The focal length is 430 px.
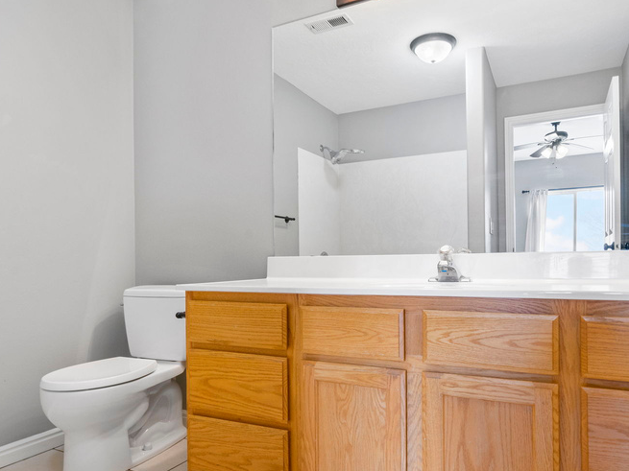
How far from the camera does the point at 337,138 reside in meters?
1.92

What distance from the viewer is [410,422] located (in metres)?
1.17

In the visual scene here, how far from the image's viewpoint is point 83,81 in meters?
2.38

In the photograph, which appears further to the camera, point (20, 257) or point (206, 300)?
point (20, 257)

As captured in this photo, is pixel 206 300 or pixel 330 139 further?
pixel 330 139

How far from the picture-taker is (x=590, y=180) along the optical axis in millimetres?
1415

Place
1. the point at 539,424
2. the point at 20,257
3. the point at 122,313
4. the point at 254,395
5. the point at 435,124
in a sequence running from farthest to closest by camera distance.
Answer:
the point at 122,313
the point at 20,257
the point at 435,124
the point at 254,395
the point at 539,424

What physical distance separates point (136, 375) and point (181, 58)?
1.65 metres

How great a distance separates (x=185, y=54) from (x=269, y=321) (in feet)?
5.56

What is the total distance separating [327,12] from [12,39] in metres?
1.42

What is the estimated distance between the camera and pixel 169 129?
2.49 metres

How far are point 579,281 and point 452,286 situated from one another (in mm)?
525

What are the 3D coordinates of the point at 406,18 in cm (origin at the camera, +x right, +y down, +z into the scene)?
(38, -88, 177)

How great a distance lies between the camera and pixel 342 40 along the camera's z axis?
193 cm

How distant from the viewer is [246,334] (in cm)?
146

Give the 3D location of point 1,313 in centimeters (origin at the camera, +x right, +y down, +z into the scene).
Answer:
(-135, 35, 200)

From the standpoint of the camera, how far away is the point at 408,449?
3.82ft

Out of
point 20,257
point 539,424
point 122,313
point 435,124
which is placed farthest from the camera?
point 122,313

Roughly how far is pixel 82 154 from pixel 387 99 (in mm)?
1595

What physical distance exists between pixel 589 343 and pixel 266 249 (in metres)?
1.47

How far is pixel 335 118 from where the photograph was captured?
192cm

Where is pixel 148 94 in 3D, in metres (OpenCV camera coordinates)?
(-0.92, -0.79, 2.58)
